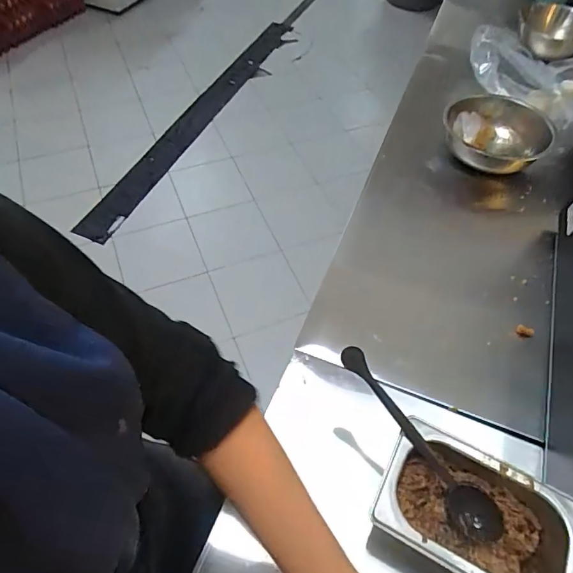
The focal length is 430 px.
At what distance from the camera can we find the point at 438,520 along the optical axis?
0.422 metres

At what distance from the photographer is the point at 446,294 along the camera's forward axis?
1358 mm

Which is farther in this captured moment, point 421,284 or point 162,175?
point 162,175

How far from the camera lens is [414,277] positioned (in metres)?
1.387

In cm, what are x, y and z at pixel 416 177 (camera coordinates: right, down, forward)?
(27.7, -23.3, 91.6)

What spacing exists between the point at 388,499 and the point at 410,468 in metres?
0.048

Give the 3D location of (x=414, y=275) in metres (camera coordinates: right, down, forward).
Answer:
(0.413, -0.034, 1.387)

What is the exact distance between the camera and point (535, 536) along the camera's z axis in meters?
0.417

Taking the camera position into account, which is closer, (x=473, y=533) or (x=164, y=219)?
(x=473, y=533)

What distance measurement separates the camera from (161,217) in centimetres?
186.3

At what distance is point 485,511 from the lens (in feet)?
1.361

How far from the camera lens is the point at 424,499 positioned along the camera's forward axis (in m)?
0.425

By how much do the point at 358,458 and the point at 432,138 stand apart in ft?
2.020

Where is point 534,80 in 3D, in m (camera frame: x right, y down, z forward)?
(0.524, -0.435, 0.909)

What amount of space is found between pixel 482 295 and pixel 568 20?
735 millimetres

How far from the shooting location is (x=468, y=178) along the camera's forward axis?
33.74 inches

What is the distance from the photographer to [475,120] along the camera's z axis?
83.6cm

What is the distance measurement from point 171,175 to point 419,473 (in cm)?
181.3

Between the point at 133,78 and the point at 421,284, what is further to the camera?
the point at 133,78

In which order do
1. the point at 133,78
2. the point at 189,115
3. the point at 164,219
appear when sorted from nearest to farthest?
the point at 164,219
the point at 189,115
the point at 133,78

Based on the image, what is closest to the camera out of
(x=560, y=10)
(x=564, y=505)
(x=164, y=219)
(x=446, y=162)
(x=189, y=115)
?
(x=564, y=505)

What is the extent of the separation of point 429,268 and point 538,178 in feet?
1.520

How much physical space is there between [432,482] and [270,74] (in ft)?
7.948
